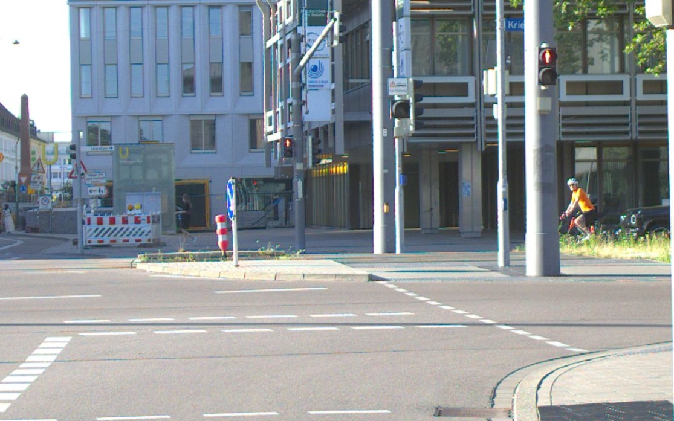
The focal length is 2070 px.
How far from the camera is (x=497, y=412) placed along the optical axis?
45.3ft

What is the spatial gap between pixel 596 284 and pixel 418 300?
3.53m

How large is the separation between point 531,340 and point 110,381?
5.31m

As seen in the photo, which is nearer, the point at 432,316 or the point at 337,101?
the point at 432,316

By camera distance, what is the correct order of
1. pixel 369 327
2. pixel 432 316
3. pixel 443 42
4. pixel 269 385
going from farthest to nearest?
pixel 443 42 > pixel 432 316 > pixel 369 327 > pixel 269 385

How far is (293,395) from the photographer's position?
1468 centimetres

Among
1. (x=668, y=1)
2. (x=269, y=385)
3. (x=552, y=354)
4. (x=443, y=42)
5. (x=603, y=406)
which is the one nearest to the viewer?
(x=603, y=406)

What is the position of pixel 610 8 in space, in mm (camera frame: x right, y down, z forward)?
(8723, -6389, 66287)

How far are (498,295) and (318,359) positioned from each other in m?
8.32

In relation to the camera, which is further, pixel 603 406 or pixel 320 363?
pixel 320 363

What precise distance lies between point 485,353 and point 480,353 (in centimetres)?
14

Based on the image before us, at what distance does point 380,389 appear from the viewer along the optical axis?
15042 millimetres

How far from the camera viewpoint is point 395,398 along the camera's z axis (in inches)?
568

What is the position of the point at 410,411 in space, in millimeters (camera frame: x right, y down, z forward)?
(483, 1318, 13721)

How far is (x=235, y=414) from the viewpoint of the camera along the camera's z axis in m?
13.5

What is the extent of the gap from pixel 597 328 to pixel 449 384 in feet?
19.9

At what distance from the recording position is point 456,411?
13.8m

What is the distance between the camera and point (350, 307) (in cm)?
2440

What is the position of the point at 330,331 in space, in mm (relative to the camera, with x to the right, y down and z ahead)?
(-68, 1212, 20793)

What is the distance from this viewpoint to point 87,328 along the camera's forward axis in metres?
21.2

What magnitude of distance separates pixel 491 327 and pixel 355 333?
5.40ft

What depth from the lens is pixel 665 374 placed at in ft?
52.4

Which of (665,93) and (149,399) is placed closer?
(149,399)
